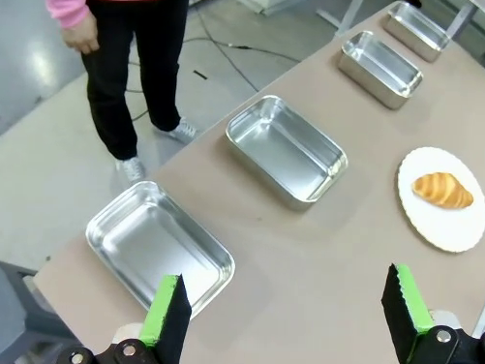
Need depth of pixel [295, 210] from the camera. I'd estimate 554 millimeters.
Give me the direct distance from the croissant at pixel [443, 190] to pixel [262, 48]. Best guess: 1642 millimeters.
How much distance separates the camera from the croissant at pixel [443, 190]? Its depth is about 574 millimeters.
